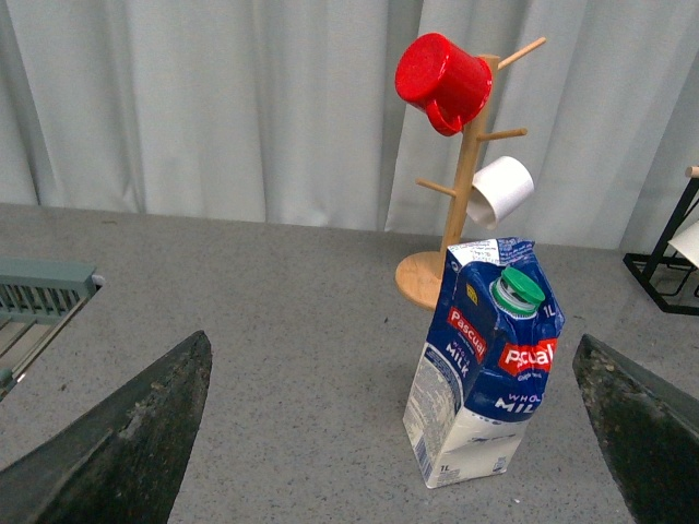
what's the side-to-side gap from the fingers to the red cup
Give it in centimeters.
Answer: right: 7.6
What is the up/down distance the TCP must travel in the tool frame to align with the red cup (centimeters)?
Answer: up: 1.7
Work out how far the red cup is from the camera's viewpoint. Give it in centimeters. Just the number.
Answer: 39.5
